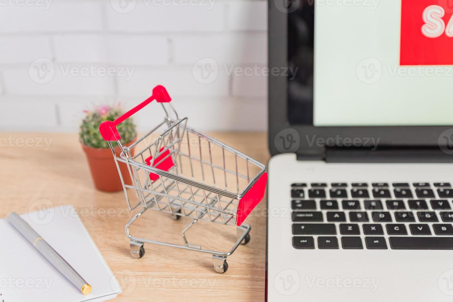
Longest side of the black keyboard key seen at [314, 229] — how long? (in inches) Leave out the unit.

1.4

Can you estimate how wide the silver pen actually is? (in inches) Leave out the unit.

0.4

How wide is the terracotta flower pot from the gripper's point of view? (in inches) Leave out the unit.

2.3

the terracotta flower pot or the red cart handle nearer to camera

red cart handle

